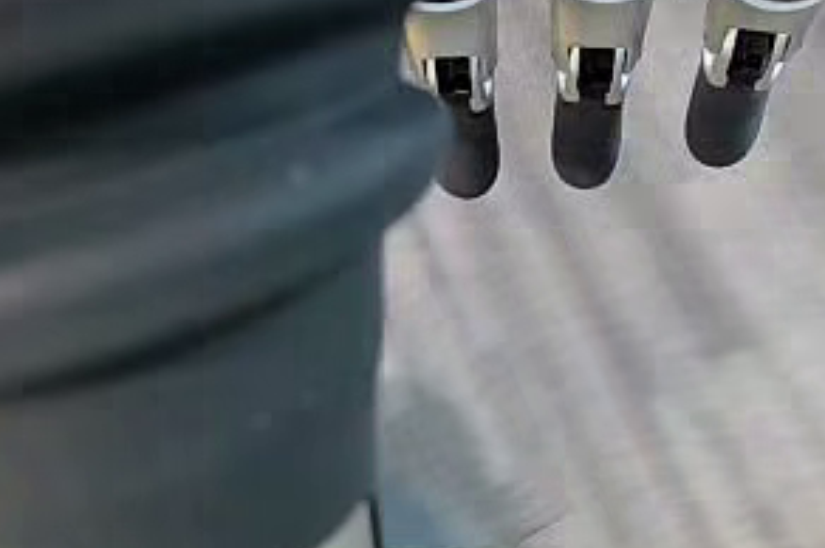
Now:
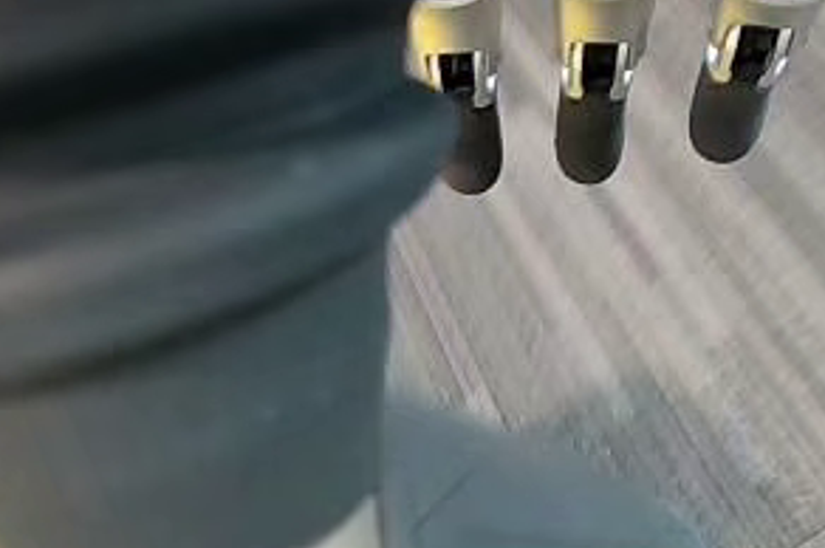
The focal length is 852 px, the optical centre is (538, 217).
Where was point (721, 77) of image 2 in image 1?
on the gripper
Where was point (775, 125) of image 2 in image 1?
hidden
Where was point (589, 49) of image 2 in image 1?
on the gripper
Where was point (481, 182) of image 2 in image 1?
on the gripper
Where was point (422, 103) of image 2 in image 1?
on the gripper
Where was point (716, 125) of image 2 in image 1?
on the gripper
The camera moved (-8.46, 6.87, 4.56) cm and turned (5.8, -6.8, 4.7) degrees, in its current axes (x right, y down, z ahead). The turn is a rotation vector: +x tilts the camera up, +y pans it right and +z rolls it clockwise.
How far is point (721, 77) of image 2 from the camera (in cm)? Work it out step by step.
Match in image 1: it moves with the camera, so can't triangulate
Estimated depth ≈ 15.5 cm
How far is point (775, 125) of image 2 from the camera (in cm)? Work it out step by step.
Match in image 1: hidden, so can't triangulate
Estimated depth ≈ 70.3 cm
